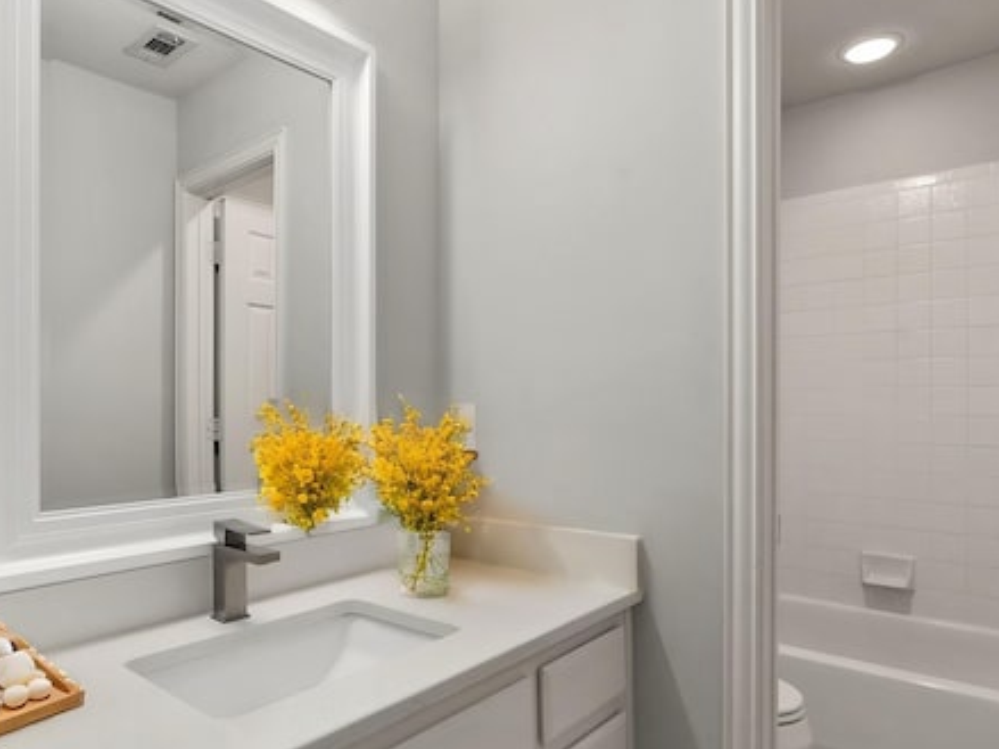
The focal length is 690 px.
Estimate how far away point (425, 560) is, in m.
1.372
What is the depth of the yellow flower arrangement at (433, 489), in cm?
136.9
